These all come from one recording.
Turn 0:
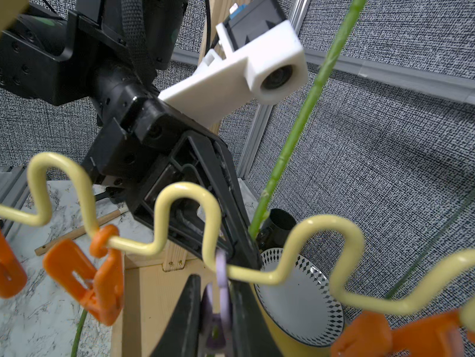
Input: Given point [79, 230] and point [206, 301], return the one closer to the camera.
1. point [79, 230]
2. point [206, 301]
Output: 2. point [206, 301]
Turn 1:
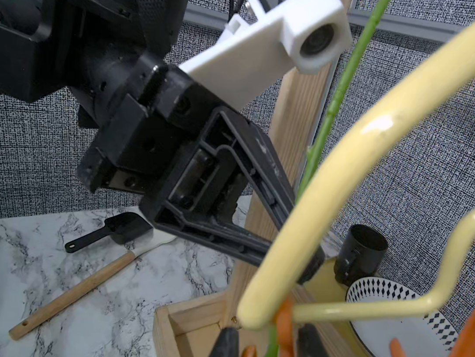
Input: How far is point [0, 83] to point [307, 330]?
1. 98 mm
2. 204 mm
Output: 2. 204 mm
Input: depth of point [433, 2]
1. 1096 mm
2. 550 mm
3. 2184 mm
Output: 2. 550 mm
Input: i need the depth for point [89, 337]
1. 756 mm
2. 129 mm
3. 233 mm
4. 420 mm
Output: 4. 420 mm
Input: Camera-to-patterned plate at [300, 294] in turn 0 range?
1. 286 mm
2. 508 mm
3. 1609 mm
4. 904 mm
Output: 2. 508 mm
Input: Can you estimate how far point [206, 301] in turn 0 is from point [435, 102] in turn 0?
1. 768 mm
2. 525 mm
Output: 2. 525 mm
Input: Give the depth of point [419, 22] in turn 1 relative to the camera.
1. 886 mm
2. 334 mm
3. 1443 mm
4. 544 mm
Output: 4. 544 mm
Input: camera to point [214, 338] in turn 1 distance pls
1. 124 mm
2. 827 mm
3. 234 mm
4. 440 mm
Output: 4. 440 mm
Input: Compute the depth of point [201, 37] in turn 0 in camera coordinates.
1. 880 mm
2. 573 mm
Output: 2. 573 mm
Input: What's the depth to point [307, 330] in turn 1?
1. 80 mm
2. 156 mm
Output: 1. 80 mm
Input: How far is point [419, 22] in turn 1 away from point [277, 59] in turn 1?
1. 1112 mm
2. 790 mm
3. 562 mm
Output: 3. 562 mm
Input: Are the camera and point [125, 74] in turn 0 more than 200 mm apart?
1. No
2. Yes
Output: 1. No
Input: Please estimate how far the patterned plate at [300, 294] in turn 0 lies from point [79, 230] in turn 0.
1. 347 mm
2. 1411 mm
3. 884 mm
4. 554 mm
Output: 4. 554 mm
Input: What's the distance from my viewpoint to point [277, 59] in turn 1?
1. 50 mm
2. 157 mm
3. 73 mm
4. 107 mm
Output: 2. 157 mm
